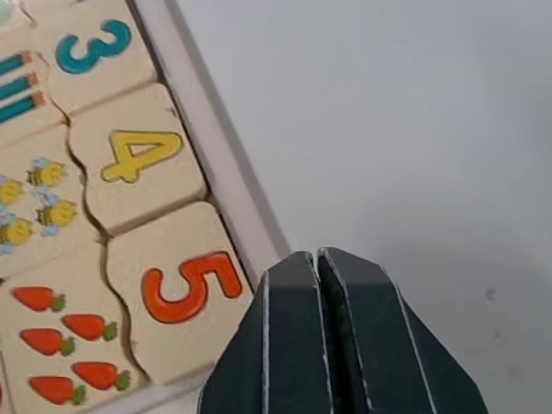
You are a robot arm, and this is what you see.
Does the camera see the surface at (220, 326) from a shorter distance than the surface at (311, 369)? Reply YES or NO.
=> NO.
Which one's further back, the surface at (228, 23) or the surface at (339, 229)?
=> It would be the surface at (228, 23).
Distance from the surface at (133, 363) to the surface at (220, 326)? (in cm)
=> I'd say 2.0 cm.
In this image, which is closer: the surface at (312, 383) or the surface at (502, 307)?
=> It looks like the surface at (312, 383) is nearer.
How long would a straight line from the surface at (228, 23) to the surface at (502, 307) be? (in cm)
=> Around 9.9 cm, point to point.
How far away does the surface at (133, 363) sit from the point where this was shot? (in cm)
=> It's roughly 11.6 cm from the lens.
